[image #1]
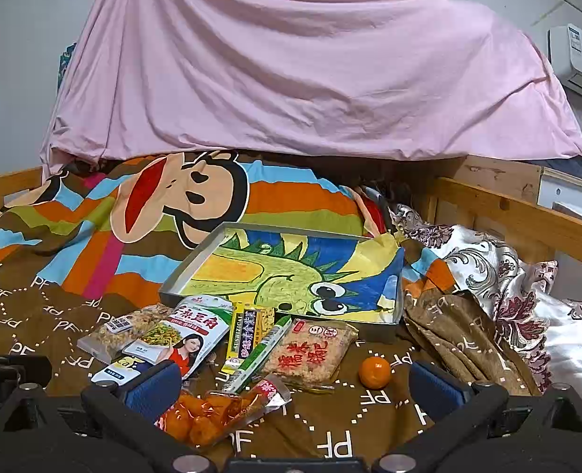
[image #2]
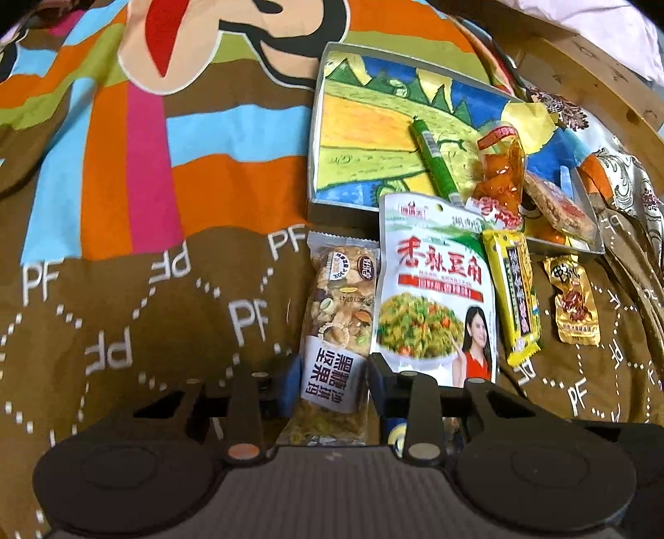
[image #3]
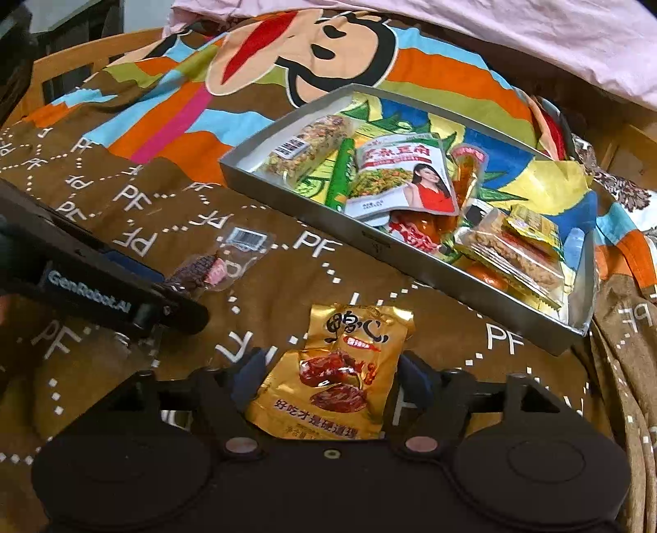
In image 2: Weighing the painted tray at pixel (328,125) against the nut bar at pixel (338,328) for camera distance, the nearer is the nut bar.
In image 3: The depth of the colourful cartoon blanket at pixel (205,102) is 36.1 cm.
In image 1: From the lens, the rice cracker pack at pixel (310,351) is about 36.4 cm away.
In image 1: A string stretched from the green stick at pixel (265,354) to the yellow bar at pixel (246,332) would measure 4.6 cm.
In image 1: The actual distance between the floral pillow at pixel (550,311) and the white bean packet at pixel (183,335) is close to 42.3 cm.
